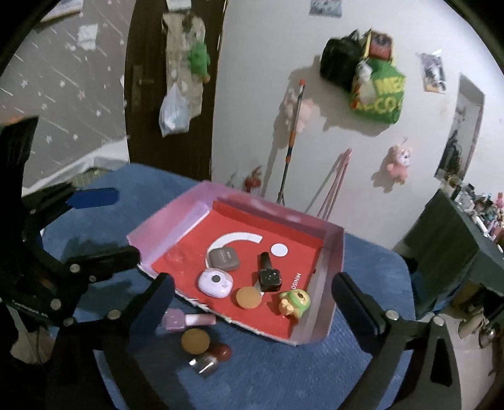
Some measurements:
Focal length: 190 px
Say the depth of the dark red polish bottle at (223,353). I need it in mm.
approx. 195 millimeters
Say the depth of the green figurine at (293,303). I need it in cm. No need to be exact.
approx. 25 centimeters
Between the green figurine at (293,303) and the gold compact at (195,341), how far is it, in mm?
approx. 143 millimeters
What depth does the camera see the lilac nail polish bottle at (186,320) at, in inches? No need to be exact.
approx. 9 inches
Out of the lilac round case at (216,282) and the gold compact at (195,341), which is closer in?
the gold compact
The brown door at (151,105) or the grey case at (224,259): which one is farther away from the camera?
the brown door
